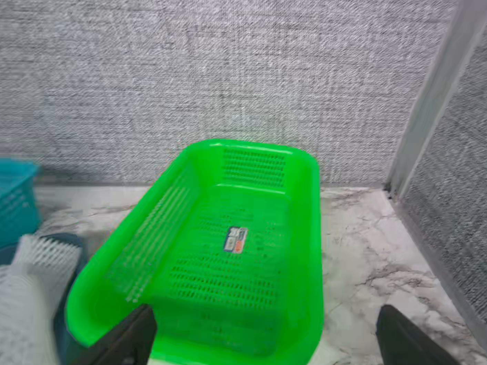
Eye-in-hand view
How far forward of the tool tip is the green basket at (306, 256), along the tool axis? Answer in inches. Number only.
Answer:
6.7
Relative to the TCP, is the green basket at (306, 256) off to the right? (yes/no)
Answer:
Yes.
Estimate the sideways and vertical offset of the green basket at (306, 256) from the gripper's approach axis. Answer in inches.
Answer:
1.9 to the right, 4.6 down
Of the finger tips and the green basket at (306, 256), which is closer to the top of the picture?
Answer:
The green basket at (306, 256).
